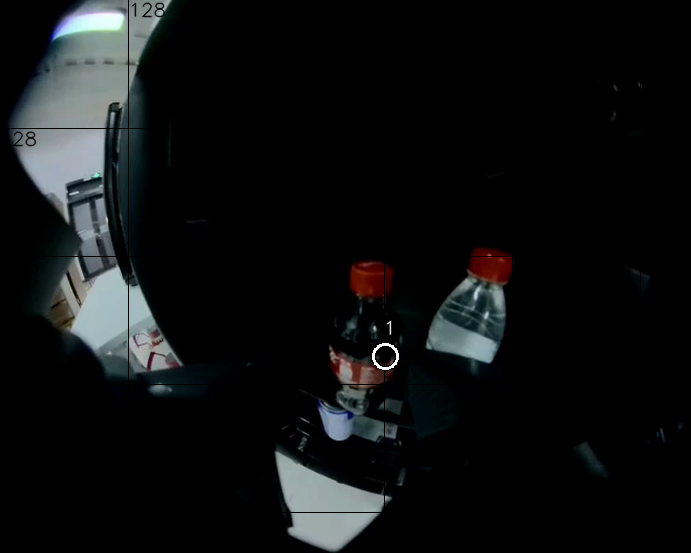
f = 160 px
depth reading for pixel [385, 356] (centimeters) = 11.9
